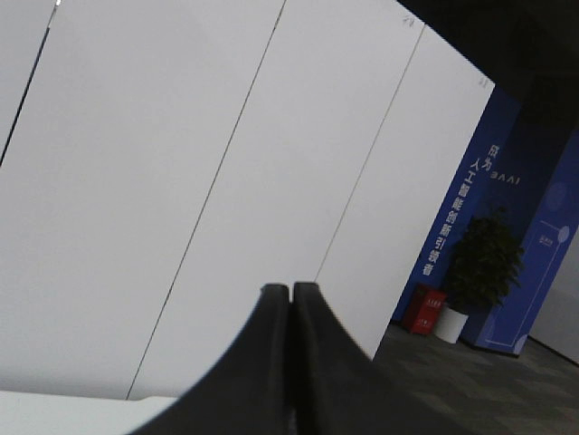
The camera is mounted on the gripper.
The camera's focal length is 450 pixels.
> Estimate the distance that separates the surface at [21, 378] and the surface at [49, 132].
53.8 cm
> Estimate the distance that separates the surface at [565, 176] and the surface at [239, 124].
563.6 cm
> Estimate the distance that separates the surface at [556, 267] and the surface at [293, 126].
602.6 cm
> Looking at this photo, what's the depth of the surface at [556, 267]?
591.3 cm
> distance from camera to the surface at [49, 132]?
88.1 cm
